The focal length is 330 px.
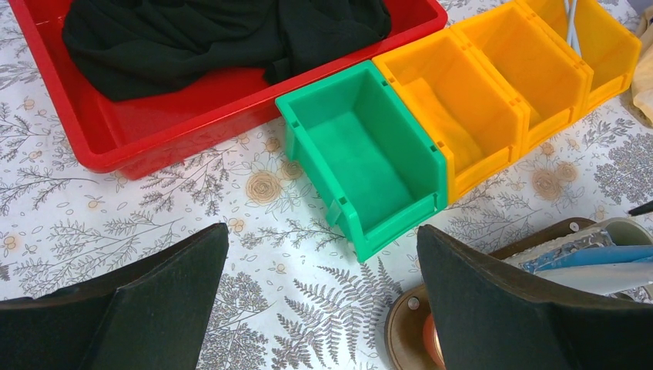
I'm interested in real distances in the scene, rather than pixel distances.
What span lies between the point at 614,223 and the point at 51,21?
25.27 inches

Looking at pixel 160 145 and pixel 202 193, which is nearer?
pixel 160 145

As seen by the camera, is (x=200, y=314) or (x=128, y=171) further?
(x=128, y=171)

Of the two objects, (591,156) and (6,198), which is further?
(591,156)

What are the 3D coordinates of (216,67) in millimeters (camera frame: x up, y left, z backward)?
(140, 129, -382)

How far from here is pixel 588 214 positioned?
424 millimetres

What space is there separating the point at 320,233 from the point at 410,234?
10.5 cm

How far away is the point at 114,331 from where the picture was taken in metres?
0.070

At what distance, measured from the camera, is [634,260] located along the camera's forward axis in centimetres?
23.1

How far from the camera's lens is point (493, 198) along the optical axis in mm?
414

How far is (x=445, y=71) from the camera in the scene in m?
0.425

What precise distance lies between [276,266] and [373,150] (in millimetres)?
180

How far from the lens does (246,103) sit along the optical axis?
324 millimetres

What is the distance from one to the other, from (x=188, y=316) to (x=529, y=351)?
3.81 inches

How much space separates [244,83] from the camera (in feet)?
1.365

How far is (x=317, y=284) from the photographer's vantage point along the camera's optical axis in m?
0.348

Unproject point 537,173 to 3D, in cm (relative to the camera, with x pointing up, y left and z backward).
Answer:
(2.0, -27.7, -43.6)

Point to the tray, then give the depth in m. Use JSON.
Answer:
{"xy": [404, 327], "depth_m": 0.318}
